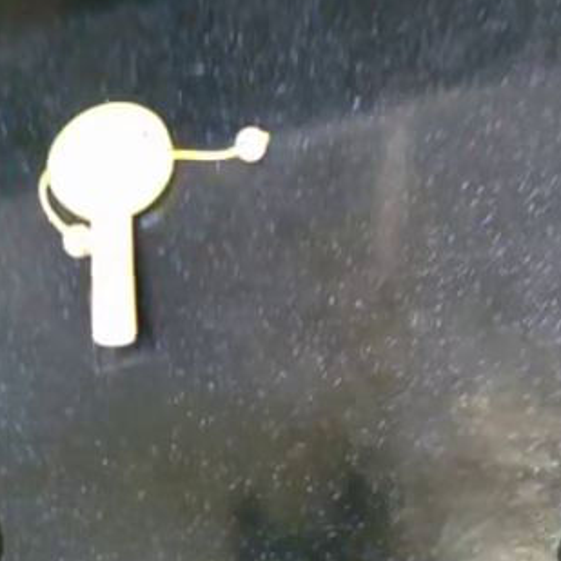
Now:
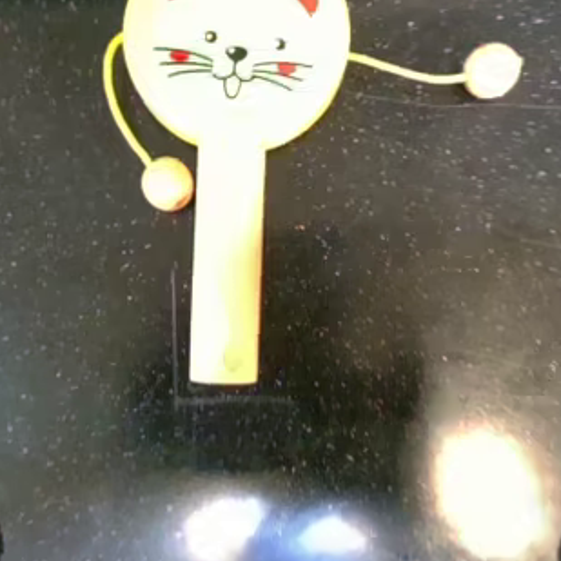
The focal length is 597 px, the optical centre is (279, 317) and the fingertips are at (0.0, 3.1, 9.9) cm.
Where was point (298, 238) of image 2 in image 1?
[160, 261]
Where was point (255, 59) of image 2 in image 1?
[116, 165]
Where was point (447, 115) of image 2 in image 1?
[238, 175]
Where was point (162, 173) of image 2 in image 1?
[73, 235]
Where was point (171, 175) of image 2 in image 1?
[78, 235]
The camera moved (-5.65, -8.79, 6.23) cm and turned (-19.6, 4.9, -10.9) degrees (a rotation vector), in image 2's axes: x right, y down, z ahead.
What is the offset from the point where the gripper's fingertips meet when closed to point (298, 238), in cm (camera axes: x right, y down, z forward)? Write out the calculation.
Same point in image 1: (160, 261)
Lens distortion: small
Without the rotation = (160, 261) rotated by (19.6, -4.9, 10.9) degrees = (126, 6)
Parallax in y = 6 - 238 = -232 px
Pixels from centre = 6 - 317 = -311 px
Depth = (focal length × move down - pixels from centre × move ahead) / parallax = (597 × (-8.79) - (-311) × 6.23) / (-232) = (-5247.63 - (-1937.53)) / (-232) = -3310.1 / (-232) = 14.3 cm
Right of the camera = (x - centre x) × depth / focal length = (298 - 279) × 14.3 / 597 = 0.5 cm
Down from the camera = (y - centre y) × depth / focal length = (238 - 317) × 14.3 / 597 = -1.9 cm
From the fingertips = (right, down, depth) - fingertips = (0.5, -1.9, 14.3) - (0.0, 3.1, 9.9) = (0.5, -5.0, 4.4) cm
Would the fingertips close on that exact spot? no
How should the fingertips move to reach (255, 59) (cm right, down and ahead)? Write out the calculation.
Same point in image 1: (116, 165)
Lens distortion: small
Without the rotation = (116, 165) rotated by (19.6, -4.9, 10.9) degrees = (85, -134)
Parallax in y = -134 - 59 = -193 px
Pixels from centre = -134 - 317 = -451 px
Depth = (focal length × move down - pixels from centre × move ahead) / parallax = (597 × (-8.79) - (-451) × 6.23) / (-193) = (-5247.63 - (-2809.73)) / (-193) = -2437.9 / (-193) = 12.6 cm
Right of the camera = (x - centre x) × depth / focal length = (255 - 279) × 12.6 / 597 = -0.5 cm
Down from the camera = (y - centre y) × depth / focal length = (59 - 317) × 12.6 / 597 = -5.4 cm
From the fingertips = (right, down, depth) - fingertips = (-0.5, -5.4, 12.6) - (0.0, 3.1, 9.9) = (-0.5, -8.5, 2.7) cm
Would the fingertips close on that exact spot? no
